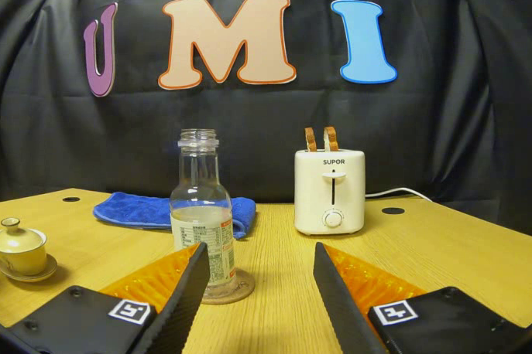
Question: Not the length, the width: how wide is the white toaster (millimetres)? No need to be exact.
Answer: 123 mm.

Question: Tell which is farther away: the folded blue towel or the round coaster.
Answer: The folded blue towel.

